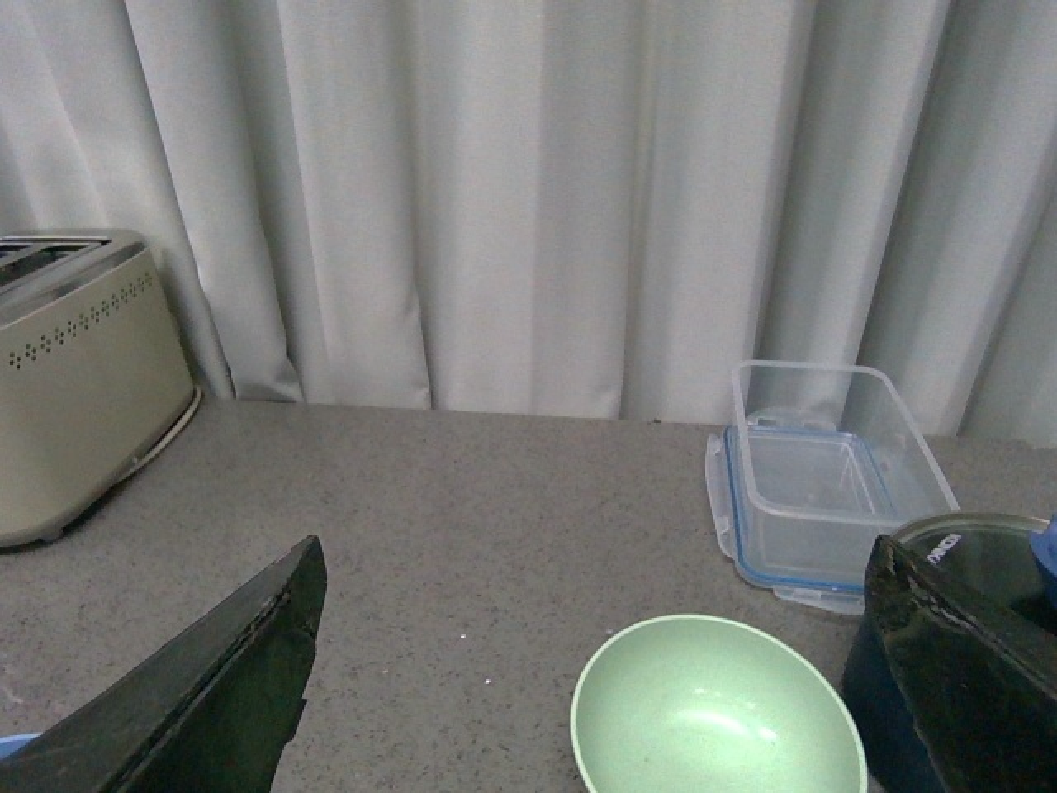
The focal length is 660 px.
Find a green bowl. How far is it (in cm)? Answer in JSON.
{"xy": [696, 702], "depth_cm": 36.0}
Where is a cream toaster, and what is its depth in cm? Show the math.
Location: (96, 389)
Endpoints: (99, 233), (99, 494)
Size in the image = 494 - 233 = 261 px
Physical size ≈ 22.4 cm
Distance from the camera = focal length · physical size / size in the image = 660 · 22.4 / 261 = 56.6 cm
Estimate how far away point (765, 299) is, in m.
0.58
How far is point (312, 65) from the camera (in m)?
0.49
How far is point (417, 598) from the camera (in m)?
0.44
